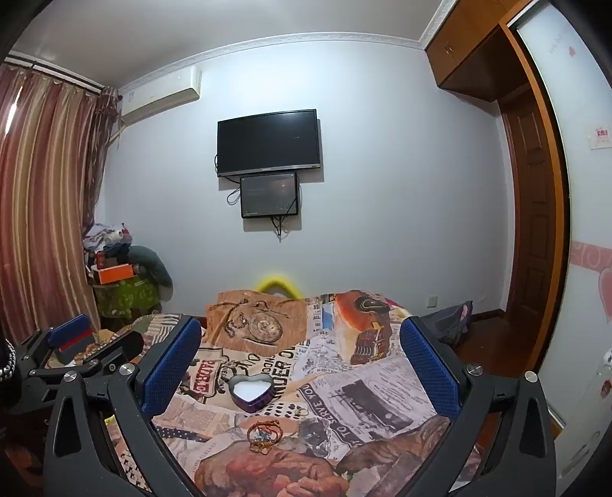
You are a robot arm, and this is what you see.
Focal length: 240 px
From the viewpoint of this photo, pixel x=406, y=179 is 59 in away.
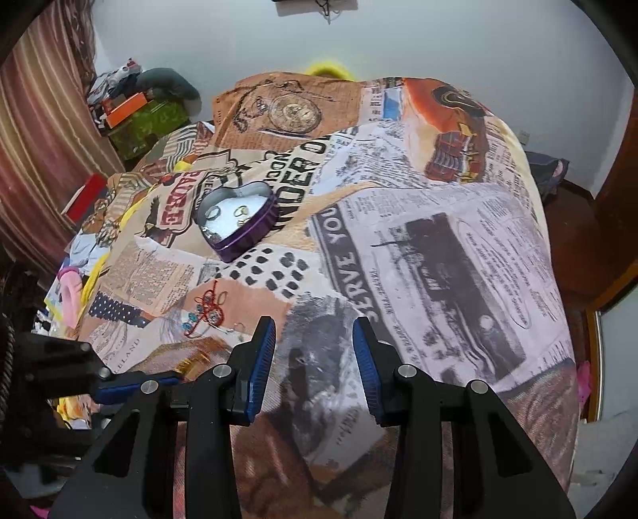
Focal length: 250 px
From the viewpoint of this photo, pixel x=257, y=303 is 7 in away.
